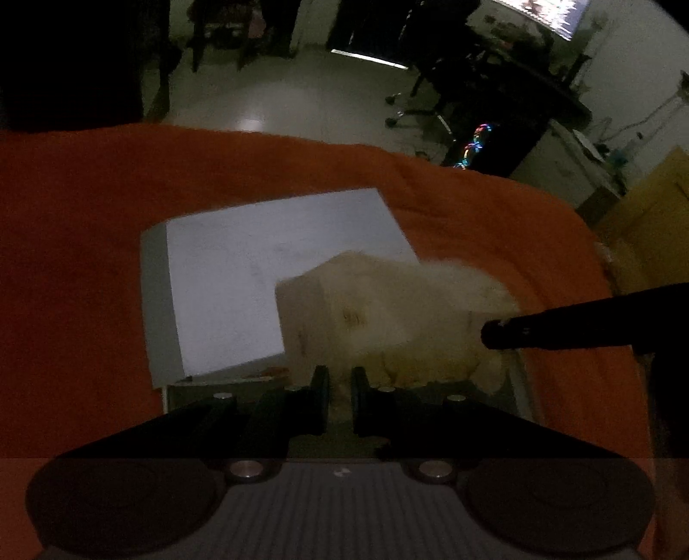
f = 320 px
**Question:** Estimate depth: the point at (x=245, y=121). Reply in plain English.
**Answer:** Measured from the camera, the point at (x=245, y=121) is 139.3 centimetres away.

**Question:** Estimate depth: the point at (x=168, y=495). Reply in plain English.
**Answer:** Measured from the camera, the point at (x=168, y=495) is 4.6 centimetres away.

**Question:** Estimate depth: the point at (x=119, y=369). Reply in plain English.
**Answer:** Measured from the camera, the point at (x=119, y=369) is 30.6 centimetres away.

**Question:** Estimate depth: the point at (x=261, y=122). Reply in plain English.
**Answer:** Measured from the camera, the point at (x=261, y=122) is 140.7 centimetres away.

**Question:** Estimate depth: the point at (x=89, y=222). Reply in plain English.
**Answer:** Measured from the camera, the point at (x=89, y=222) is 38.1 centimetres away.

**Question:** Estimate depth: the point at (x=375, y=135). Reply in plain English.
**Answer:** Measured from the camera, the point at (x=375, y=135) is 156.1 centimetres away.

